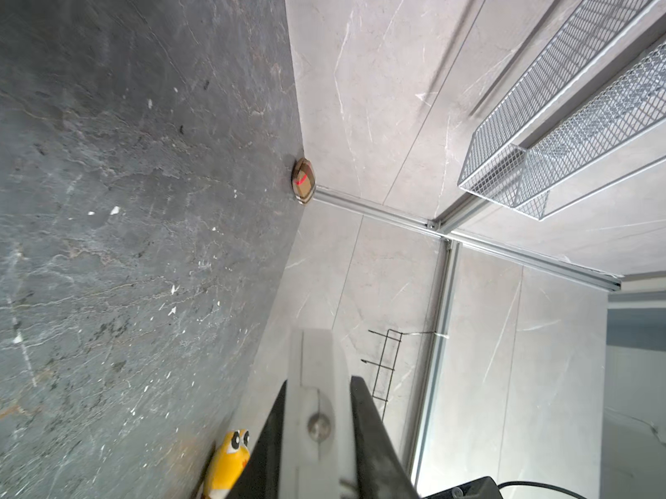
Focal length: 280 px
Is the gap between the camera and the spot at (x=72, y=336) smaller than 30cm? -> yes
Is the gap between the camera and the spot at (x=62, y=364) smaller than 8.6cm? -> no
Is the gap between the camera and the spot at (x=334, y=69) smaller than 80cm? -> yes
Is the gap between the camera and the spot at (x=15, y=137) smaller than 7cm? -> no
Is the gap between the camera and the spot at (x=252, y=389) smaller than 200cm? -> yes
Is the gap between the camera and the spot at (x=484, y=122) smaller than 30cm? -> no
